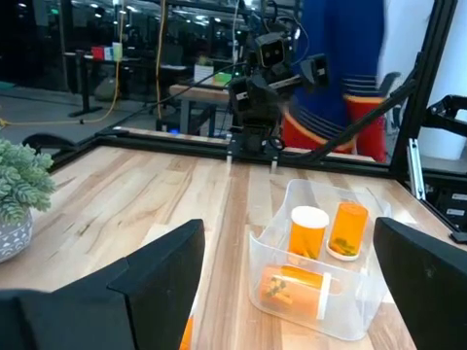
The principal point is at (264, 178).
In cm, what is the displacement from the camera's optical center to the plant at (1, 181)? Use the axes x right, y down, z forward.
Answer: (-25.5, 0.3, 30.2)
